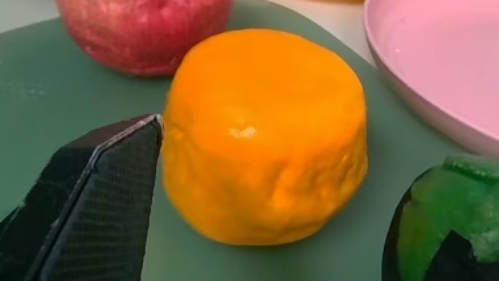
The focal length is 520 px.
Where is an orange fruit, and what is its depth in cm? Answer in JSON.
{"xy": [265, 151], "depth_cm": 14.7}
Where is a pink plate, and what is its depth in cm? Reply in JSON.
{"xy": [471, 40], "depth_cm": 29.1}
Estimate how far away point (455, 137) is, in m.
0.212
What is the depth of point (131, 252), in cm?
8.3
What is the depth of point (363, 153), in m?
0.171
